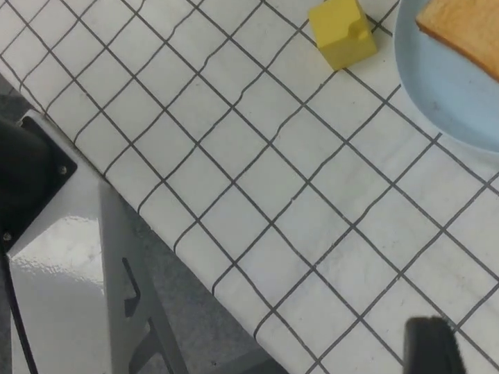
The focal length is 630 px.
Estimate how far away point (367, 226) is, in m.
0.424
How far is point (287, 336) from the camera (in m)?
0.423
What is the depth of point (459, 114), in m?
0.420
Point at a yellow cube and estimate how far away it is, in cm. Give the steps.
Pixel: (339, 23)
Edge pixels: (327, 0), (355, 62)
Size in pixels = √((355 − 327)² + (62 − 0)²) = 68 px
Actual size ≈ 4.6 cm
Depth = focal length × actual size ÷ size in pixels = 630 × 4.6 ÷ 68 = 42.6 cm
